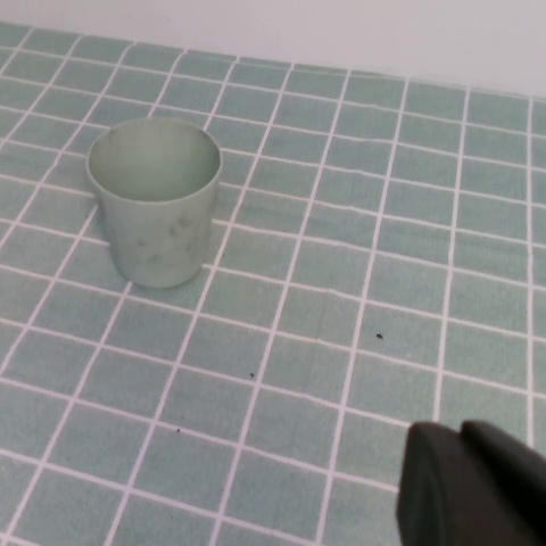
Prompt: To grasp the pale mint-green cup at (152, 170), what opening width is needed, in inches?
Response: 2.7 inches

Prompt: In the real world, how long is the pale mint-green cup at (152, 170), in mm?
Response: 102 millimetres

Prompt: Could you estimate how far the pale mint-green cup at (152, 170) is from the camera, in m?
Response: 0.436 metres

